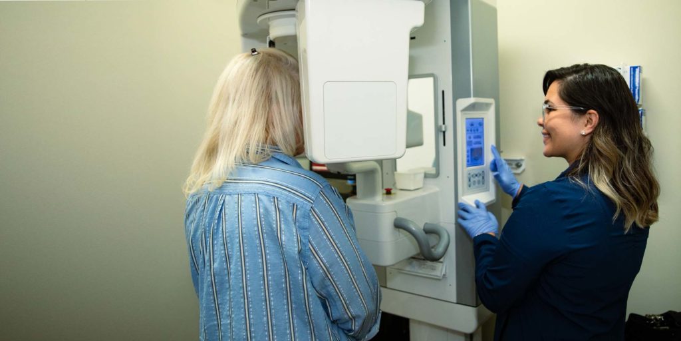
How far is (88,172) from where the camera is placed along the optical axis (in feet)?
5.11

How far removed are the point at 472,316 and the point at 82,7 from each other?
1.66 meters

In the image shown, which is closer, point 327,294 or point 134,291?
point 327,294

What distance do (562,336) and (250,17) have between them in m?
1.14

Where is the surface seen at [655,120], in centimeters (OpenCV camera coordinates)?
(110, -17, 157)

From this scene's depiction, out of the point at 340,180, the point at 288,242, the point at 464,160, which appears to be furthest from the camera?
the point at 340,180

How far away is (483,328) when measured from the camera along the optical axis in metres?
2.04

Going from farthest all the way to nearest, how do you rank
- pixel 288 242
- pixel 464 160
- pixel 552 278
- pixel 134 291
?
1. pixel 134 291
2. pixel 464 160
3. pixel 552 278
4. pixel 288 242

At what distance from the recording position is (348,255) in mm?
975

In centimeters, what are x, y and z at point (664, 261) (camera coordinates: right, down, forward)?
(116, 33, 161)

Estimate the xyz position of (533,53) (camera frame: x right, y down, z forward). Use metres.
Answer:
(0.77, -0.46, 1.79)

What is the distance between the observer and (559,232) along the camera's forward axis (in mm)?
1062

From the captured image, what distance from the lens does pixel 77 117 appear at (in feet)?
5.00

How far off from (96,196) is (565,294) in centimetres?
150

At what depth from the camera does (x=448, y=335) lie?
1.61 m

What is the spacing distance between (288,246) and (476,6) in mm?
969

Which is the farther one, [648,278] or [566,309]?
[648,278]

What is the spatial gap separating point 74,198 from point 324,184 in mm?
1030

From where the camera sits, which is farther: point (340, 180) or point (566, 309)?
point (340, 180)

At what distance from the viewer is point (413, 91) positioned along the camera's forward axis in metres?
1.54

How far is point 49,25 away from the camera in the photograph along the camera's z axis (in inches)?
57.4

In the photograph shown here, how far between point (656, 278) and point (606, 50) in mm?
847

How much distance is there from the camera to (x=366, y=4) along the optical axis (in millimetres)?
967
